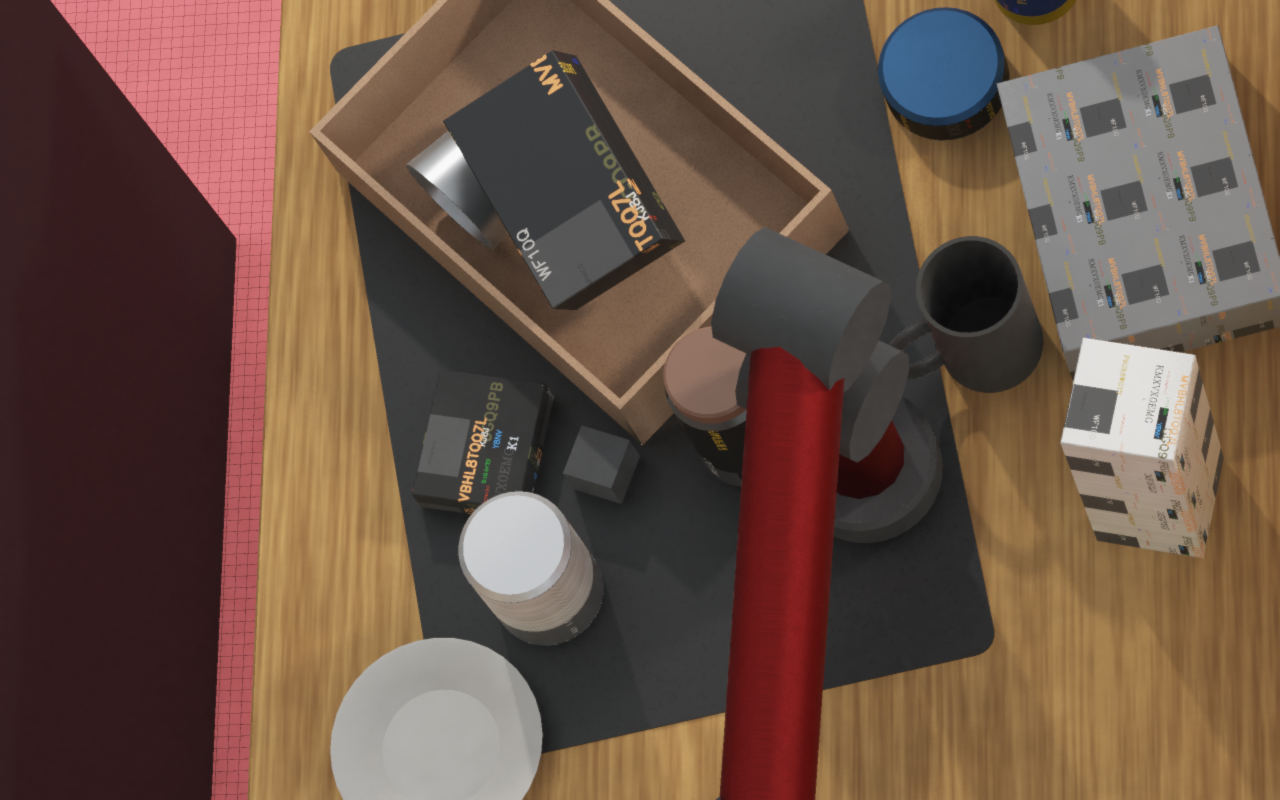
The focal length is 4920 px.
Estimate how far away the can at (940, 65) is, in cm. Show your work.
Physical size ≈ 8.9 cm
Opposite edges: (919, 12), (968, 134)
Size in pixels = √((968 - 919)² + (134 - 12)²) = 131 px
Depth = focal length · physical size / size in pixels = 4920 · 8.9 / 131 = 334.3 cm
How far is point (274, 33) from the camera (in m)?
4.102
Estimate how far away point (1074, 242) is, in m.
3.190
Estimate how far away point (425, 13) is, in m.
3.311
